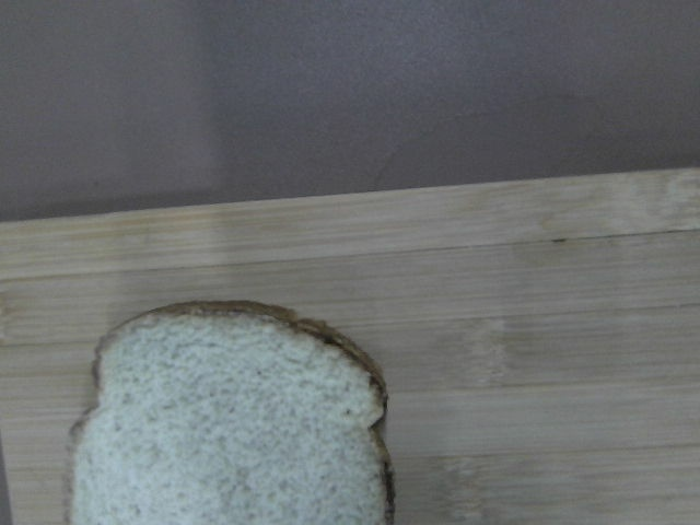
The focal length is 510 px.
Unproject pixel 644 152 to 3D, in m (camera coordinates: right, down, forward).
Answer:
(0.097, -0.036, 0.167)

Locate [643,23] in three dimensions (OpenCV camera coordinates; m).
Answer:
(0.095, -0.077, 0.164)

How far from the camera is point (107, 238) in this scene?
0.165 meters

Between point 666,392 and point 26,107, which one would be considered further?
point 26,107

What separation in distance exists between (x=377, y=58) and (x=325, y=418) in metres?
0.119

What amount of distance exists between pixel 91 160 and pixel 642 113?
190 mm

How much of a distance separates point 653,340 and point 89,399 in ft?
0.601

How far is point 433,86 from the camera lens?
0.558 feet

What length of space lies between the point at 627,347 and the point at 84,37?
210mm

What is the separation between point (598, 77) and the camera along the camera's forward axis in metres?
0.166

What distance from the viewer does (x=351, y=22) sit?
0.558ft

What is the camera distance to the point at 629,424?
0.527 ft

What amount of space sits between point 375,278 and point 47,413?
12.0 cm

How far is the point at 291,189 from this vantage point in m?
0.176

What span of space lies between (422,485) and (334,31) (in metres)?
0.155

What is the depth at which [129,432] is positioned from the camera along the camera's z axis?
155mm

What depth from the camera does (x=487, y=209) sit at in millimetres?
158

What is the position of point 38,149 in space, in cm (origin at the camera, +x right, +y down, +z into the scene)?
(-11.3, -4.0, 18.2)

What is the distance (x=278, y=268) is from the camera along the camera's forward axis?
0.162 meters

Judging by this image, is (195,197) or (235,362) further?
(195,197)
